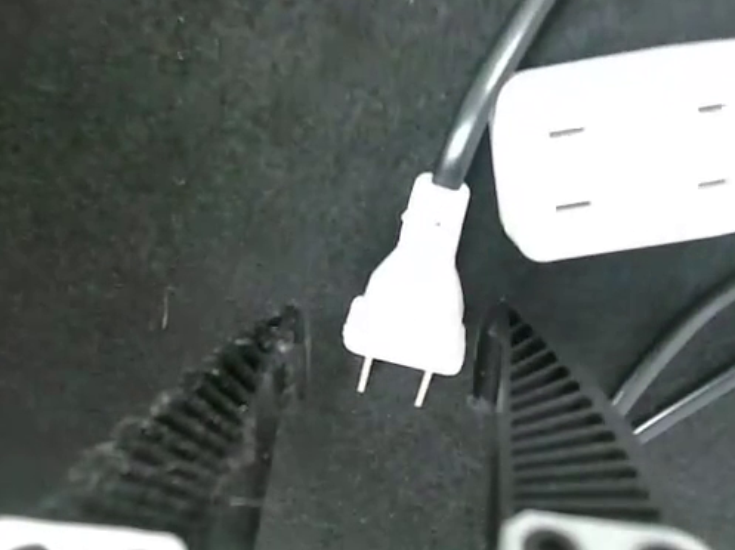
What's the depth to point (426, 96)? Looks like 11.4 cm.
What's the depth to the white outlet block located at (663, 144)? Looks like 9.8 cm.
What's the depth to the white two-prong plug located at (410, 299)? Looks like 12.5 cm.
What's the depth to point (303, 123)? Looks like 11.7 cm.
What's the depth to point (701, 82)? Looks like 9.4 cm.
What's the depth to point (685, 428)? Looks like 14.9 cm.
